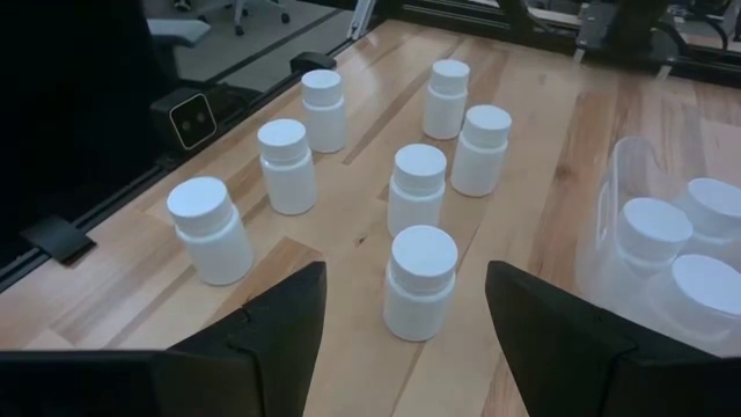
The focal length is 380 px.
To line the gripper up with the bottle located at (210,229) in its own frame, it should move 10.9 cm left and 3.5 cm down.
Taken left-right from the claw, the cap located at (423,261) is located 1.7 cm right.
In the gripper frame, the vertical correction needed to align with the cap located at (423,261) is 3.7 cm down.
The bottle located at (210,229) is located 16.2 cm from the end effector's fingertips.
